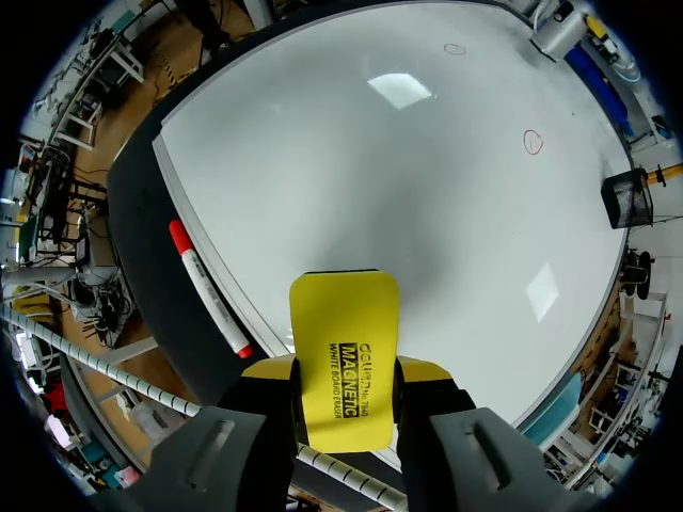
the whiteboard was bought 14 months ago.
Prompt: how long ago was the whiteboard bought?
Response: it was bought 14 months ago.

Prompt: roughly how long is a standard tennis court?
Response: a standard tennis court is about 23.8 metres (78 feet) long.

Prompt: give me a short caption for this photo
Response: a gripper holding a yellow eraser over a whiteboard.

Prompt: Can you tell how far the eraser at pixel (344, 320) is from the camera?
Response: 9.0 centimeters

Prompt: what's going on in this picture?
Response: a gripper is holding a yellow whiteboard eraser over a whiteboard with a couple of small red circles drawn on it, with a marker lying next to the board and a cluttered room around it.

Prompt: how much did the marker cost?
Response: i can't tell the marker's price from a photo.

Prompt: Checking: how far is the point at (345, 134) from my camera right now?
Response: 17.0 centimeters

